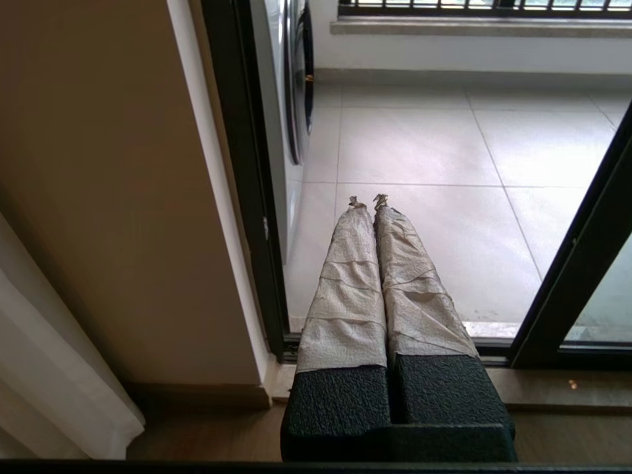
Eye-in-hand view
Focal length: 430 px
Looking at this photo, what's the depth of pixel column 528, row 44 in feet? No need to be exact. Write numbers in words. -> seven feet
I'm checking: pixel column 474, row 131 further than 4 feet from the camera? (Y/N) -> Y
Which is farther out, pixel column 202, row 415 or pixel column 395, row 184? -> pixel column 395, row 184
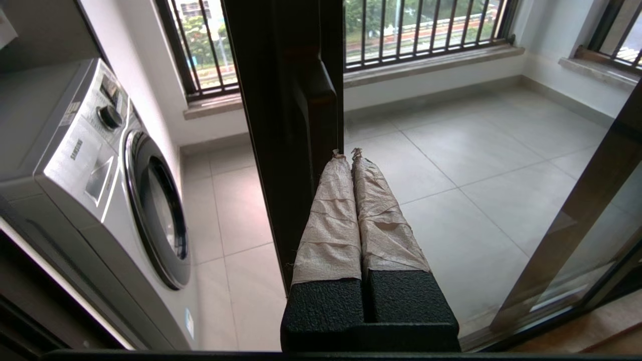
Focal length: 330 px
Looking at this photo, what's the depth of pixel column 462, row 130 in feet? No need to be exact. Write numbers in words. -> seven feet
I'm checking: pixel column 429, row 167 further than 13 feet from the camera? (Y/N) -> N
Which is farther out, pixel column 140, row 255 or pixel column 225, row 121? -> pixel column 225, row 121
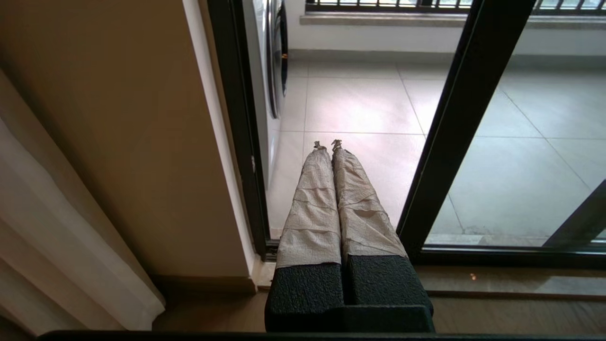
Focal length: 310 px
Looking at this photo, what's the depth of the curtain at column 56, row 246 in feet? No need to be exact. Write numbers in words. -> three feet
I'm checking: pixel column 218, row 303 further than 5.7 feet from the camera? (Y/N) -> N
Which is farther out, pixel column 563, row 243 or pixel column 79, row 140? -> pixel column 563, row 243
